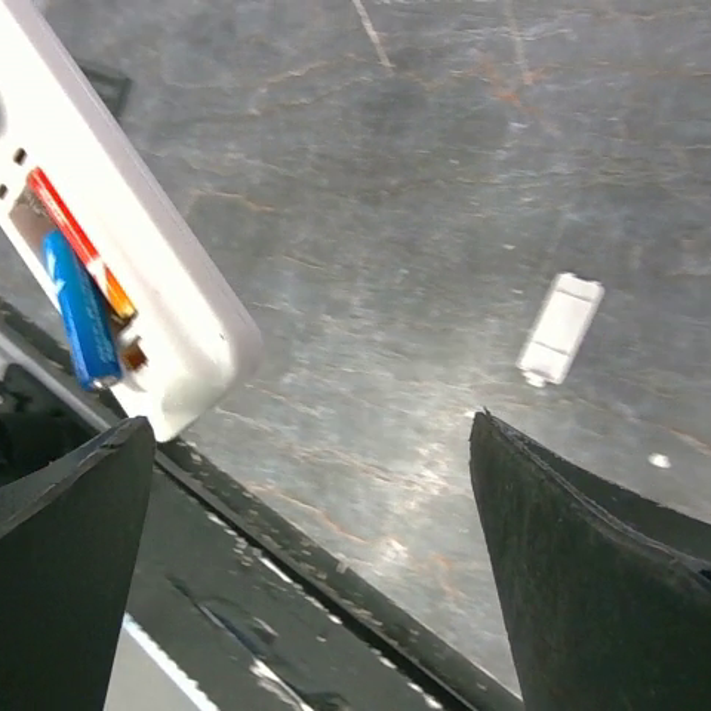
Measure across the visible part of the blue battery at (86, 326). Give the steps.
Physical size ≈ 4.1 cm
Edge pixels: (61, 232), (103, 387)
Size in the image = √((103 − 61)² + (387 − 232)²) = 161 px
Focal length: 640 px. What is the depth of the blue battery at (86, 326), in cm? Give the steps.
Distance from the camera = focal length × physical size ÷ size in the image = 640 × 4.1 ÷ 161 = 16.3 cm
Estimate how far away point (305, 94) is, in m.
0.44
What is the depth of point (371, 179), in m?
0.41
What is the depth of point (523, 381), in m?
0.35
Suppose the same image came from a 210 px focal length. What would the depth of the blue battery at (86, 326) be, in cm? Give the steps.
Distance from the camera = focal length × physical size ÷ size in the image = 210 × 4.1 ÷ 161 = 5.3 cm
